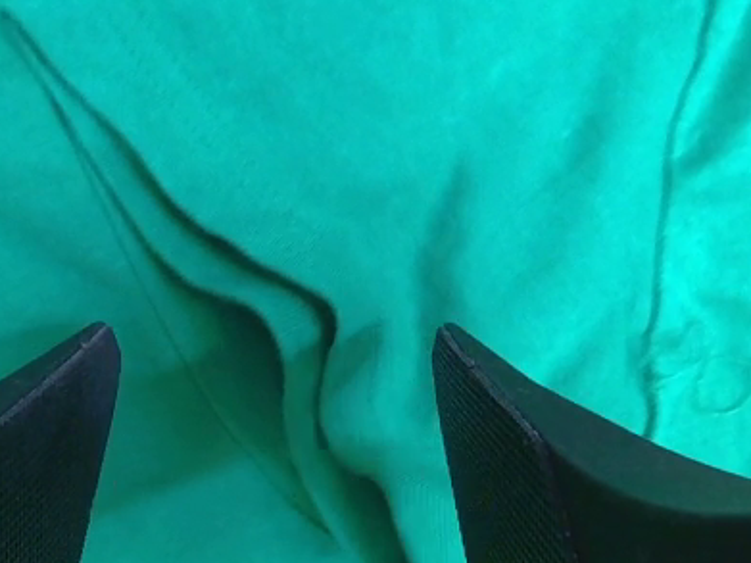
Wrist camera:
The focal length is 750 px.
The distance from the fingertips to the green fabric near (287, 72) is 6 cm.
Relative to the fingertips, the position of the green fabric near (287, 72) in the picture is higher.
